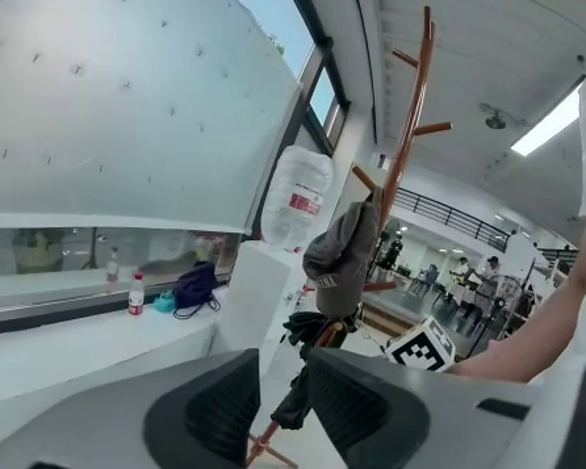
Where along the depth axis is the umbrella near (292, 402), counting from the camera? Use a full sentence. The umbrella near (292, 402) has a depth from the camera of 0.416 meters.
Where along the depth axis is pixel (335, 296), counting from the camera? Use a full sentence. Pixel (335, 296) has a depth from the camera of 0.409 meters.
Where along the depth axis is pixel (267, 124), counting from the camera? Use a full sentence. Pixel (267, 124) has a depth from the camera of 1.298 meters.
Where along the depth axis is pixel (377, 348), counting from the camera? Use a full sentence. Pixel (377, 348) has a depth from the camera of 1.941 meters.
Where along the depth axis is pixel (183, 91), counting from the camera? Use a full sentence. Pixel (183, 91) has a depth from the camera of 0.718 meters.
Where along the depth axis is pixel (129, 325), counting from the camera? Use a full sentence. Pixel (129, 325) has a depth from the camera of 0.642 meters.
